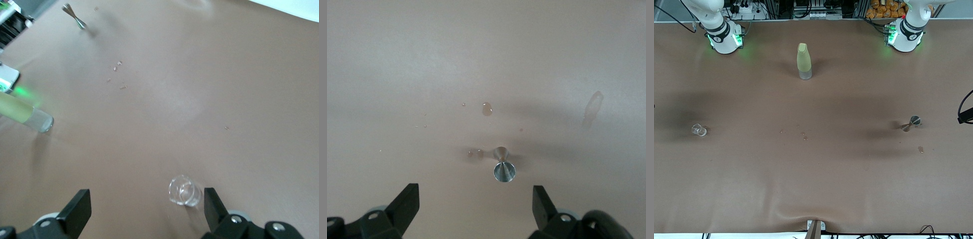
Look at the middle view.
The steel jigger near <503, 166> is positioned to the gripper's right.
Measured from the camera, the steel jigger near <503, 166> is 17in away.
